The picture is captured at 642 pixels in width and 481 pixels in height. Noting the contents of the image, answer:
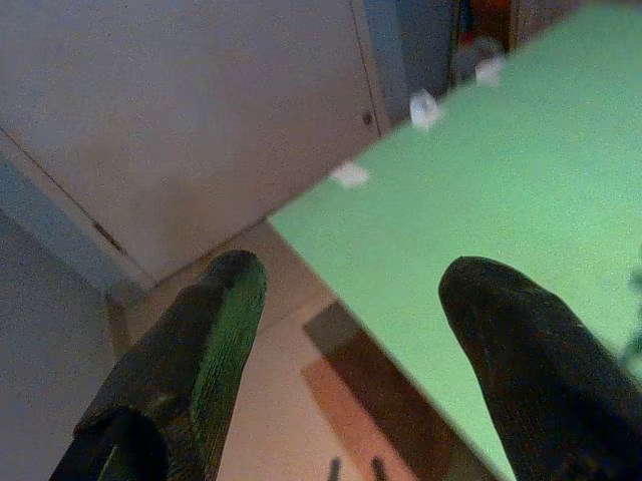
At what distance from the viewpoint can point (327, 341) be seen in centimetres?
91.6

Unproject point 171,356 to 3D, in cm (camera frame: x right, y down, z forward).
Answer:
(-2.4, 1.8, 6.2)

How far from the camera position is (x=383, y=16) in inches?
41.95

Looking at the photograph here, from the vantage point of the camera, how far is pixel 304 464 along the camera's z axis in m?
0.779

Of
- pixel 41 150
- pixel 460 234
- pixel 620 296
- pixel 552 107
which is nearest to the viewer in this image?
pixel 620 296

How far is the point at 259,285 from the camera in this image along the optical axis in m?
0.099

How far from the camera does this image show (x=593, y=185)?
38.6 cm

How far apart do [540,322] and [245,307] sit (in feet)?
0.182

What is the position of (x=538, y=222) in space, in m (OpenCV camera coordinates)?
(0.198, -0.015, 0.376)

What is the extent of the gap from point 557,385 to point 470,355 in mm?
29

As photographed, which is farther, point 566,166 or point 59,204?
point 59,204

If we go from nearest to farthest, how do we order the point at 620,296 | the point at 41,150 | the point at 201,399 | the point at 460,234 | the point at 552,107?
the point at 201,399 < the point at 620,296 < the point at 460,234 < the point at 552,107 < the point at 41,150

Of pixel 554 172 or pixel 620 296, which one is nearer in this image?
pixel 620 296

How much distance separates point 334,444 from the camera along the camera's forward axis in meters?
0.797

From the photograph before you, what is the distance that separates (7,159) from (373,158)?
0.791 m

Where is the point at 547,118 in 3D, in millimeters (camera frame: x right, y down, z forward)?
(257, -139, 469)

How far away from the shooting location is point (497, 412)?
0.250 feet

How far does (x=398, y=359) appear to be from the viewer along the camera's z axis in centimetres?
32.7

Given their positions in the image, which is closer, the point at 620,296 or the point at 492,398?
the point at 492,398

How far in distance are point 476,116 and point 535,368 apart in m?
0.502

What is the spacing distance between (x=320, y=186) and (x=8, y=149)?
2.389 feet

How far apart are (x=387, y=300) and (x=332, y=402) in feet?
1.801

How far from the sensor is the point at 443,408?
0.289 metres
